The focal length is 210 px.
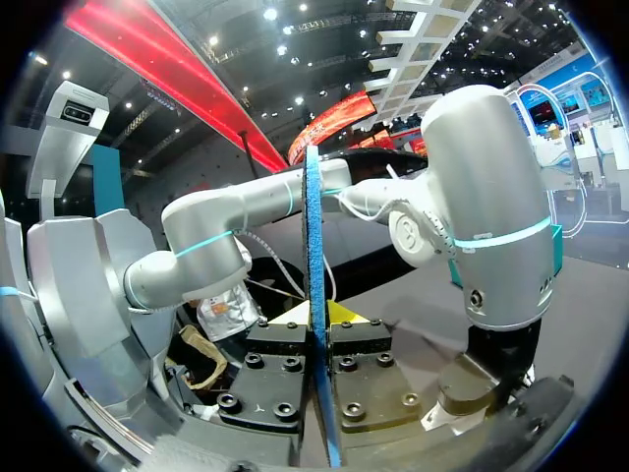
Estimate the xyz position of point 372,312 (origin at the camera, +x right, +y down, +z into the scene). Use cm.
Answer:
(22.0, 33.2, 74.5)

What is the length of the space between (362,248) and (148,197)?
24.496 ft

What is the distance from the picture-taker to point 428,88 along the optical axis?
19.185ft

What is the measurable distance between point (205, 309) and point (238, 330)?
0.789 ft

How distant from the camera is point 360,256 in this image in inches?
102.26

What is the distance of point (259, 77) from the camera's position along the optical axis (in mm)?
4562

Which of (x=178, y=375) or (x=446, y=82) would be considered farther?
(x=446, y=82)

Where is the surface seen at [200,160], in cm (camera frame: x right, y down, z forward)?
(-386.7, -219.6, 588.3)

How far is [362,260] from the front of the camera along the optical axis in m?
2.602

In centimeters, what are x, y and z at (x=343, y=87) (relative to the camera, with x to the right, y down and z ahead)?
(91.2, -476.7, 590.6)

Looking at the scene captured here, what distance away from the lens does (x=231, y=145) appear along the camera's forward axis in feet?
19.518

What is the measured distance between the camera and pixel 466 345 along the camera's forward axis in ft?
1.158

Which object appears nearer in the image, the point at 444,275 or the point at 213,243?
the point at 213,243

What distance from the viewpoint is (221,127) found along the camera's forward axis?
499.8 centimetres

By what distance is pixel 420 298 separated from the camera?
682 mm

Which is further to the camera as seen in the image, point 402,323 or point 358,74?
point 358,74

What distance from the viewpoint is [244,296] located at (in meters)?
1.240

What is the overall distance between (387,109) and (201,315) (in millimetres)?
8112

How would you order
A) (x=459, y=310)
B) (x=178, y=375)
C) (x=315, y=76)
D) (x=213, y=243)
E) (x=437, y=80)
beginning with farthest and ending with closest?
(x=437, y=80)
(x=315, y=76)
(x=178, y=375)
(x=459, y=310)
(x=213, y=243)

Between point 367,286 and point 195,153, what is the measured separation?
6.580 meters

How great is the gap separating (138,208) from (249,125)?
5.182m

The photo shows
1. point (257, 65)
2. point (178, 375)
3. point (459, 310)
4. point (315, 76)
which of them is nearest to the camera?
point (459, 310)

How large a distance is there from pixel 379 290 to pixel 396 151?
2.196 metres
